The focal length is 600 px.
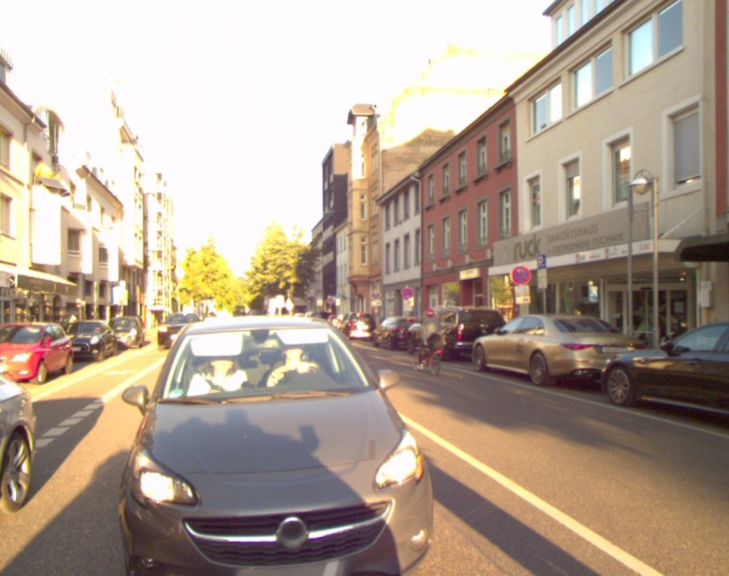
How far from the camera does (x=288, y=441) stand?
10.4 feet

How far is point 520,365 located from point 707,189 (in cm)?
591

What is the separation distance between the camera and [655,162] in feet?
52.9

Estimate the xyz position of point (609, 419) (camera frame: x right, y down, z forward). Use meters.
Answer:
(3.64, 2.01, 9.31)

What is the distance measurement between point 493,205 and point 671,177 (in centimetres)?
1036

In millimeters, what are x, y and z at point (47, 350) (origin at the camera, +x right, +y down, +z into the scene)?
(-7680, 1521, 13711)

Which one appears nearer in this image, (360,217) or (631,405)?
(631,405)

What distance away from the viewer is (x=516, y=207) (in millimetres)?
23625

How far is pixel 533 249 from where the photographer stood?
64.8 ft

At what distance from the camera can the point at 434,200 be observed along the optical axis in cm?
3375

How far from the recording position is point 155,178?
61895 millimetres

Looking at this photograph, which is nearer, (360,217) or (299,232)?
(360,217)

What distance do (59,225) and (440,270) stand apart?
19060mm

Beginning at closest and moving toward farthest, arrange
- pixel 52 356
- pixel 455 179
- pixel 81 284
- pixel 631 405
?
pixel 631 405
pixel 52 356
pixel 455 179
pixel 81 284

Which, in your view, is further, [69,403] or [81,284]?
[81,284]

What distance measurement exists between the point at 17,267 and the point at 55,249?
9.43ft

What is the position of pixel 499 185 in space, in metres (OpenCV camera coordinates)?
(5.34, -4.14, 25.13)

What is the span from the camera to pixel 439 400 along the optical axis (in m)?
10.9

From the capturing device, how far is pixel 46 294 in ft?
92.9

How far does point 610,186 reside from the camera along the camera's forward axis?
59.2 ft

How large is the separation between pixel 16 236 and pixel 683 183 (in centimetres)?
2427

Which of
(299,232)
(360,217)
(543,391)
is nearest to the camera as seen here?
(543,391)

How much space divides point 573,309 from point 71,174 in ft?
90.8
